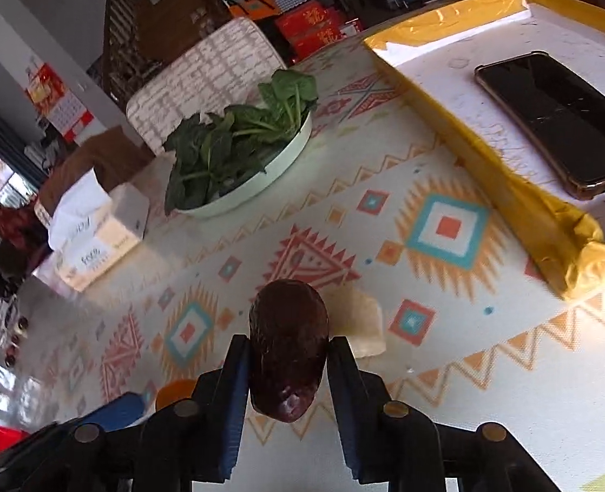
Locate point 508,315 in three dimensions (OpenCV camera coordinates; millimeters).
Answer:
(90, 29, 123)

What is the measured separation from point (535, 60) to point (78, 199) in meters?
0.501

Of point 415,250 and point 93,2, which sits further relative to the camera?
point 93,2

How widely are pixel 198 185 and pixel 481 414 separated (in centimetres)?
28.2

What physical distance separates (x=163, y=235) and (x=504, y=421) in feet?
1.140

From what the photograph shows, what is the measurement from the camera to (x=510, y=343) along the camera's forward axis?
11.5cm

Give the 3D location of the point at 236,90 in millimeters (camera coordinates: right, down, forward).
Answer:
(-157, -382, 742)

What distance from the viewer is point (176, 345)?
22.1 centimetres

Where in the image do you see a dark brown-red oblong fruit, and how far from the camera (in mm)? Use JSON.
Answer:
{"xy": [288, 345], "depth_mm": 107}

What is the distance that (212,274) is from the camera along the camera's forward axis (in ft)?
0.823

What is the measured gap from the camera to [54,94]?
1847mm

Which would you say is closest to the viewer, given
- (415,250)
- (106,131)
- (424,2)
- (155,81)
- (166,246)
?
(415,250)

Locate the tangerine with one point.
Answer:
(175,392)

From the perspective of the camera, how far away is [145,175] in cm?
55.2

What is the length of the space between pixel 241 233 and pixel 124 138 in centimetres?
73.8

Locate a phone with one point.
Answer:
[572,123]

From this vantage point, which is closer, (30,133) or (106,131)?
(106,131)

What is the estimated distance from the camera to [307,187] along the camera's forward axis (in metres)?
0.256

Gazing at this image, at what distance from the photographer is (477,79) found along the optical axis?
216 millimetres

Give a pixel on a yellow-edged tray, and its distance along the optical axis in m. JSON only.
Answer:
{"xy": [556, 232], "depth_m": 0.096}

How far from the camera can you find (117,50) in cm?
281.1
